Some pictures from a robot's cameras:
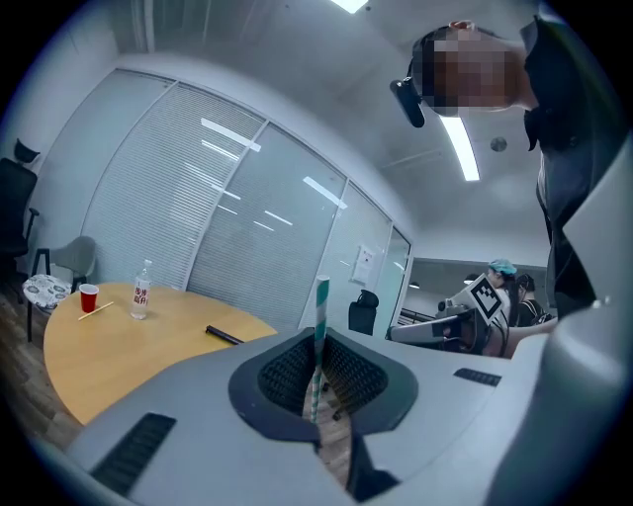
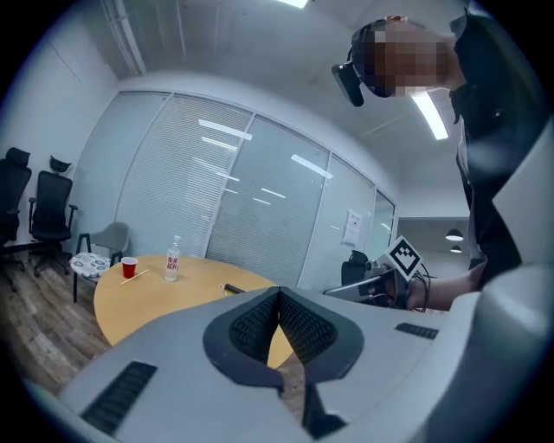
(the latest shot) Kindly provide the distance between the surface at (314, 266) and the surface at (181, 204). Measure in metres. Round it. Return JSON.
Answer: {"answer_m": 1.6}
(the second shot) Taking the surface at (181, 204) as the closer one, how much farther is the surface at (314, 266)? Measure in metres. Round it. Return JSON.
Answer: {"answer_m": 0.5}
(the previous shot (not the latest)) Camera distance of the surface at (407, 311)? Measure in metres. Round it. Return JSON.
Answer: {"answer_m": 4.3}
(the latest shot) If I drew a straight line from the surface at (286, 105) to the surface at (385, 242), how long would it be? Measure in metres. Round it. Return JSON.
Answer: {"answer_m": 2.9}
